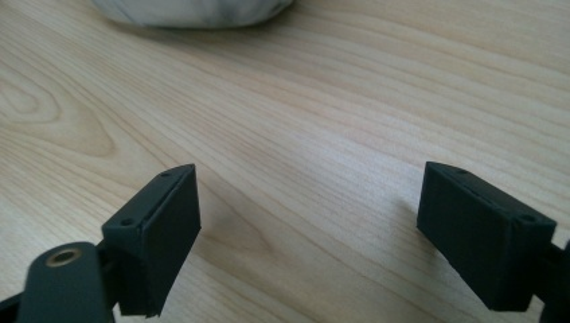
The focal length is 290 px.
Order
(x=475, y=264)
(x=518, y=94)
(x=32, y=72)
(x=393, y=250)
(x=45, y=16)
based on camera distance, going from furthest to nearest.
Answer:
(x=45, y=16) > (x=32, y=72) > (x=518, y=94) > (x=393, y=250) > (x=475, y=264)

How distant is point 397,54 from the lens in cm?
14.1

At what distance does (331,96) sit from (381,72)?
28 millimetres

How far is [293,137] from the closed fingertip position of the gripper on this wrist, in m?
0.020

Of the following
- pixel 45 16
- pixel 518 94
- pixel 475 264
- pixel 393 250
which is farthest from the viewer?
pixel 45 16

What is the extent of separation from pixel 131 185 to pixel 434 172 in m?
0.110

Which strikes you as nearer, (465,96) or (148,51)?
(465,96)

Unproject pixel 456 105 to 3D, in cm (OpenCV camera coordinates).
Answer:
(7.4, -2.4, 12.6)

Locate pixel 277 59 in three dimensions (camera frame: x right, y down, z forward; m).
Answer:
(-0.003, -0.050, 0.144)

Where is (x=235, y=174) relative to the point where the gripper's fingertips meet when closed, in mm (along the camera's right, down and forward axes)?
(-28, -1, 5)

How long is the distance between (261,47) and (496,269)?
0.132m

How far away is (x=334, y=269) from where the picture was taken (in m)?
0.099

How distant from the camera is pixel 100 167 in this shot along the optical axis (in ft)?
0.400

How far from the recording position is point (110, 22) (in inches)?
6.49

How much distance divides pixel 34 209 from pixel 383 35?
17.4 centimetres

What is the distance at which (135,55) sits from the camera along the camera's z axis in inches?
5.96

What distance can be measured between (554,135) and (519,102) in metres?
0.018

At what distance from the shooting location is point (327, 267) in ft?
0.325

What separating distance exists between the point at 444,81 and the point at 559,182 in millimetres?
58

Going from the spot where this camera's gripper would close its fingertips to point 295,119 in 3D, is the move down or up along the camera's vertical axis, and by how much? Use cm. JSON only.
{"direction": "up", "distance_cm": 2.5}

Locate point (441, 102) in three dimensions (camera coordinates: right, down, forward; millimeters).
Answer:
(69, -25, 127)

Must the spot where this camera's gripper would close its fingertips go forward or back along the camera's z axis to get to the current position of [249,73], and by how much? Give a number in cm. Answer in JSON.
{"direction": "forward", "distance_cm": 2.9}

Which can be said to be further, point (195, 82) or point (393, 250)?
point (195, 82)

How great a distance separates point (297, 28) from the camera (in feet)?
0.504

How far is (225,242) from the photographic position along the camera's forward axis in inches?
4.13

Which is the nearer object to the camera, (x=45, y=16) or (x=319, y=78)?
(x=319, y=78)

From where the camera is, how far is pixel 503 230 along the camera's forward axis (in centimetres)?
6.0
